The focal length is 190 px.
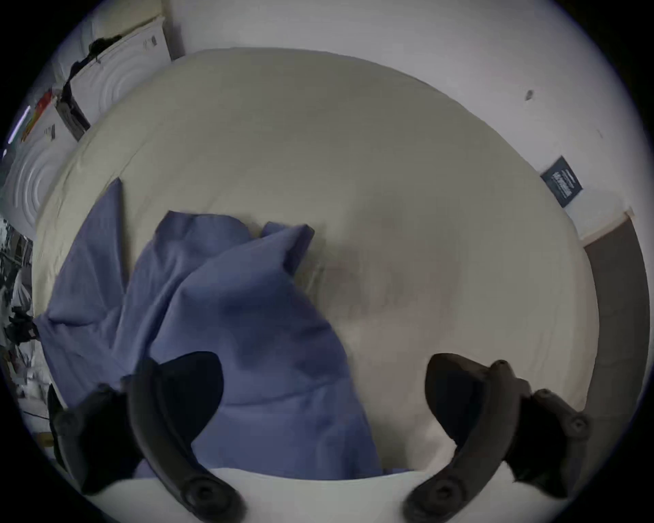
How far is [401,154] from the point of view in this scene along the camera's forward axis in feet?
0.614

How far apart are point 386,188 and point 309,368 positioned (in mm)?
163

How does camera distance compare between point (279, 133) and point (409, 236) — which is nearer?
point (409, 236)

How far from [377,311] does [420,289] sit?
0.041 m

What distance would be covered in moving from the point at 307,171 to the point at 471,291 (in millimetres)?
187

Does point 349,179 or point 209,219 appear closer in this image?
point 209,219

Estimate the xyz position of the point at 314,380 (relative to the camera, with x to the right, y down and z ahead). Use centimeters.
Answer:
(-0.9, 7.9, 11.3)

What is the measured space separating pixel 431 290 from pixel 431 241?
0.044 meters

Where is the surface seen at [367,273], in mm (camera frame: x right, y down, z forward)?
(30, 8, 140)

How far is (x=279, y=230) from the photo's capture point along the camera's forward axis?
0.138 m

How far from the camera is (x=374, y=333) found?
0.128 meters

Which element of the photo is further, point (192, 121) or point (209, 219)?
point (192, 121)

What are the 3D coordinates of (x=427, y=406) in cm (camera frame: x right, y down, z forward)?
(8.0, 11.6, 11.3)

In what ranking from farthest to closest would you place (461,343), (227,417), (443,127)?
(443,127)
(461,343)
(227,417)

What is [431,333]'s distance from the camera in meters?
0.131

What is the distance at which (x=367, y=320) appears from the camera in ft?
0.427

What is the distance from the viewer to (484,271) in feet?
0.507

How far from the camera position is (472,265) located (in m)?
0.154

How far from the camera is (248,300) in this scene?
0.121m

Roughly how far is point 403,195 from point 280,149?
0.129 meters

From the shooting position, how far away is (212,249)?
131 mm

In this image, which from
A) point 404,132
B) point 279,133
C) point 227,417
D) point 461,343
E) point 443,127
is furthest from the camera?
point 443,127
